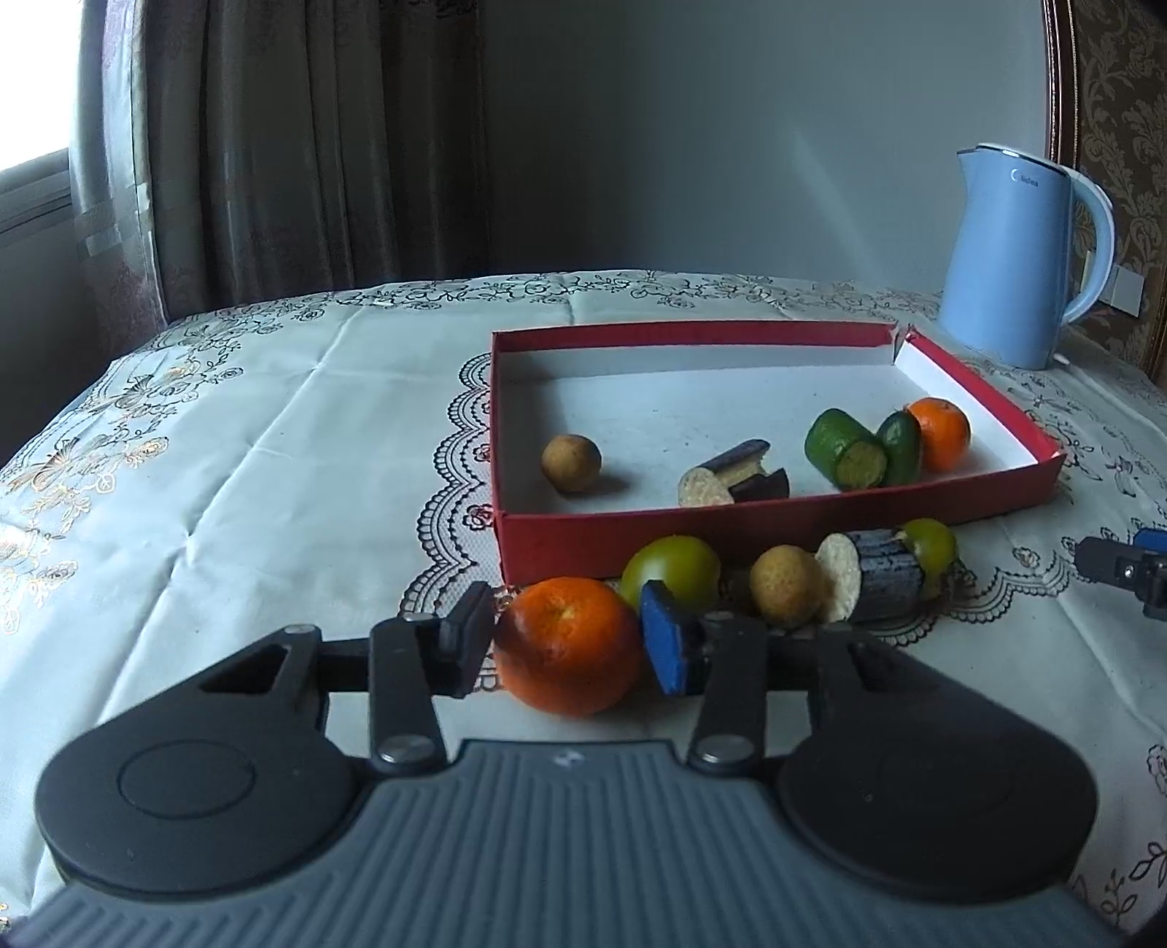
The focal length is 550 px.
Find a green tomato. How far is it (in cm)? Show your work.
Location: (686, 564)
Edges: (622, 574), (719, 574)
Size in the image = 719 - 622 = 97 px
Physical size ≈ 3.2 cm
Distance from the camera = focal length * physical size / size in the image = 550 * 3.2 / 97 = 18.1 cm
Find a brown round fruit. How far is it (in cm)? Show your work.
Location: (569, 462)
Edges: (540, 463), (601, 463)
Size in the image = 601 - 540 = 61 px
Physical size ≈ 2.7 cm
Distance from the camera = focal length * physical size / size in the image = 550 * 2.7 / 61 = 24.3 cm
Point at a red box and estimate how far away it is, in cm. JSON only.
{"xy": [662, 396], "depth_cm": 32.4}
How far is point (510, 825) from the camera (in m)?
0.048
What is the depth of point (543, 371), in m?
0.343
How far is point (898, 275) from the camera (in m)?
0.921
